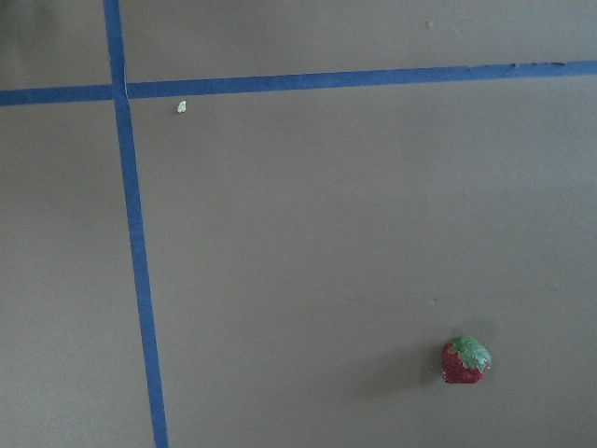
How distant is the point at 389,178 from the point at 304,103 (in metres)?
0.08

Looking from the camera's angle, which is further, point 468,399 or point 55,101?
point 468,399

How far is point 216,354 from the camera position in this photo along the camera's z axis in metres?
0.31

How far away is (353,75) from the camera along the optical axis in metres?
0.29

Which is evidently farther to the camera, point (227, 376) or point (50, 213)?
point (227, 376)

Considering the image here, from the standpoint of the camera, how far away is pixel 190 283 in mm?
301

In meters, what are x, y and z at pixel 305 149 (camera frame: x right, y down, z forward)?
(0.004, -0.052, 0.294)

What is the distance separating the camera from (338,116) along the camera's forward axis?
292mm

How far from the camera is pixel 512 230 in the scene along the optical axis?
312 mm

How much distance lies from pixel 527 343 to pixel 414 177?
0.15 metres

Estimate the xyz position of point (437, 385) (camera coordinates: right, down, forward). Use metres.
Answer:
(0.103, 0.119, 0.325)

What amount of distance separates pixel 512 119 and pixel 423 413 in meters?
0.22

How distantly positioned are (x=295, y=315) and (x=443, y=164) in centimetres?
14.9

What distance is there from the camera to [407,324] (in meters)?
0.32

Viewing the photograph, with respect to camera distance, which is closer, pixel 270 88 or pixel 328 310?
pixel 270 88

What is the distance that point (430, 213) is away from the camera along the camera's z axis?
30.6cm

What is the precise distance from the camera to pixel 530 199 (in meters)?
0.31

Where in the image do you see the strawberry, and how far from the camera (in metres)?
[464,361], 0.296 metres
